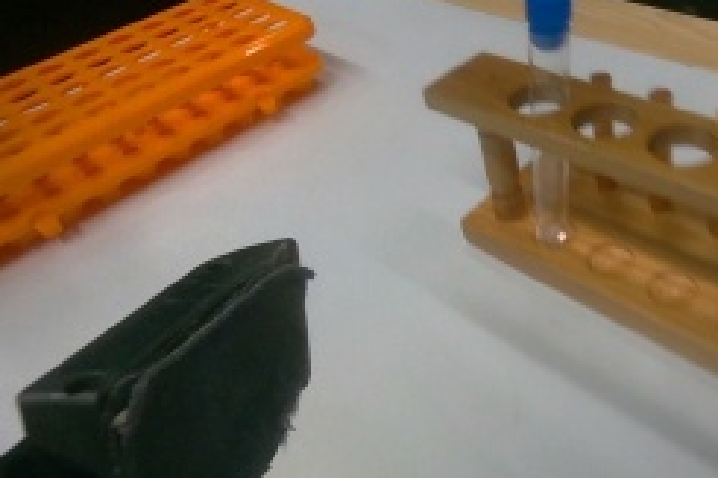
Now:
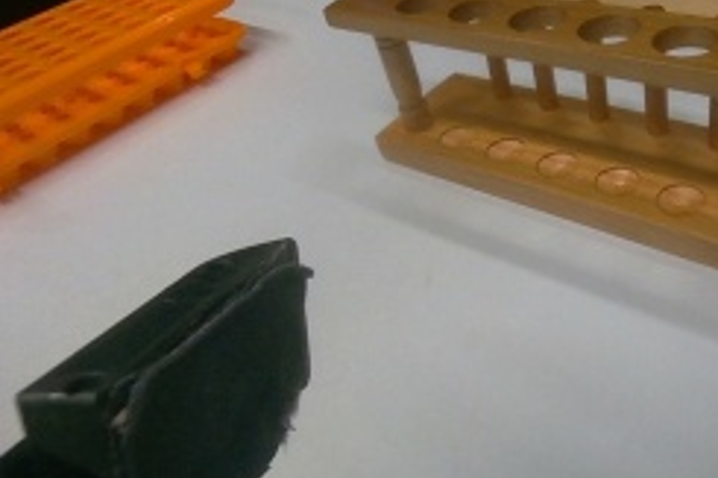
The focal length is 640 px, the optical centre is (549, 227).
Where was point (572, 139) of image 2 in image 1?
[690, 256]
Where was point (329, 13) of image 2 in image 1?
[431, 93]
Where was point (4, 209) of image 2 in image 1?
[62, 248]
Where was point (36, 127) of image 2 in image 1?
[103, 159]
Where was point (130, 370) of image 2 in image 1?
on the gripper
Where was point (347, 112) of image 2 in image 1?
[427, 175]
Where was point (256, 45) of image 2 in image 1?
[331, 77]
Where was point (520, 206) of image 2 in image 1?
[622, 329]
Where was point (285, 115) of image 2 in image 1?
[361, 170]
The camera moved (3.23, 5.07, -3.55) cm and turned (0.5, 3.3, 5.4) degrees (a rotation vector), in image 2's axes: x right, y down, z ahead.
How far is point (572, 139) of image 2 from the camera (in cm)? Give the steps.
Same point in image 1: (690, 256)
Lens distortion: small
Corrected for the turn = (690, 256) rotated by (-0.5, -3.3, -5.4) degrees = (654, 250)
Parallax in y = 250 − 139 = 111 px
Pixels from centre = 250 − 227 = 23 px
Depth = (focal length × move down − pixels from centre × move ahead) / parallax = (640 × 5.07 − 23 × (-3.55)) / 111 = (3244.8 − (-81.65)) / 111 = 3326.45 / 111 = 30.0 cm
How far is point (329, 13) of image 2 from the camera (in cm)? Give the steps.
Same point in image 1: (431, 93)
Lens distortion: small
Corrected for the turn = (431, 93) rotated by (-0.5, -3.3, -5.4) degrees = (381, 111)
Parallax in y = 111 − 13 = 98 px
Pixels from centre = 111 − 227 = -116 px
Depth = (focal length × move down − pixels from centre × move ahead) / parallax = (640 × 5.07 − (-116) × (-3.55)) / 98 = (3244.8 − 411.8) / 98 = 2833 / 98 = 28.9 cm
